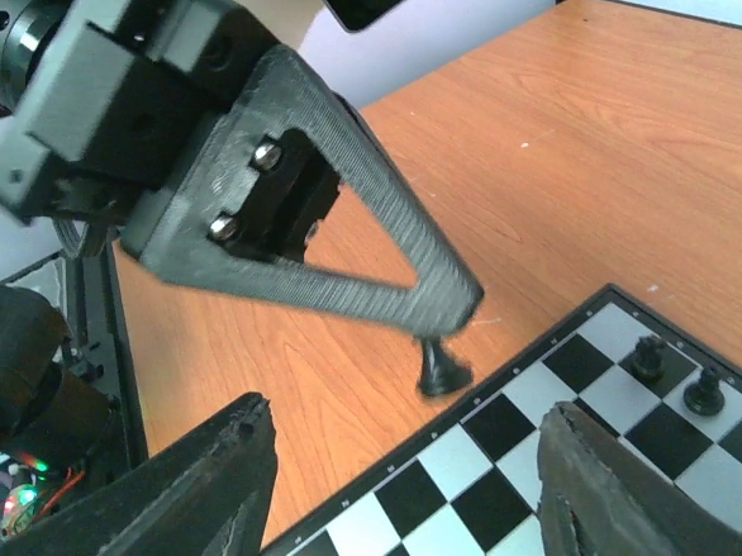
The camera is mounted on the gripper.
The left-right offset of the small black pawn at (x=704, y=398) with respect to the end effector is 15.5 centimeters to the right.
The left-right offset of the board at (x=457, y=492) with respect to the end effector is 2.6 centimeters to the right.
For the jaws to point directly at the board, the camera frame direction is down.
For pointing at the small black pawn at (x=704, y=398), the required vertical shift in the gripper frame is down.
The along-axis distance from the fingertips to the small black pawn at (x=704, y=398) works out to 12.6 centimeters.
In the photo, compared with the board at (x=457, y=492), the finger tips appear higher.
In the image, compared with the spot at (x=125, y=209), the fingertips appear lower.
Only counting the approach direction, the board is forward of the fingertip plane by 10.8 centimeters.
